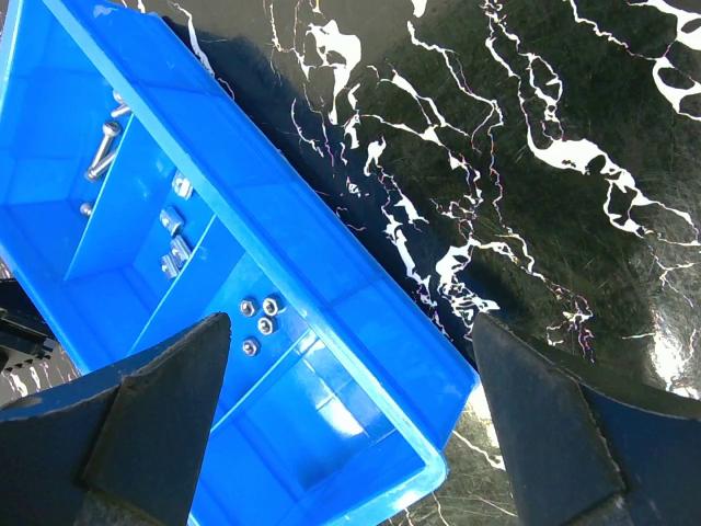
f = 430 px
In this image, which is closer: point (181, 397) or point (663, 308)?
Answer: Point (181, 397)
In three-dimensional space, how far apart are point (451, 115) and point (351, 214), in cm?
Answer: 8.2 cm
Estimate the camera's range to point (307, 318). (in cm)
Answer: 19.5 cm
Tell which is farther away: point (351, 214) or point (160, 141).
Answer: Point (351, 214)
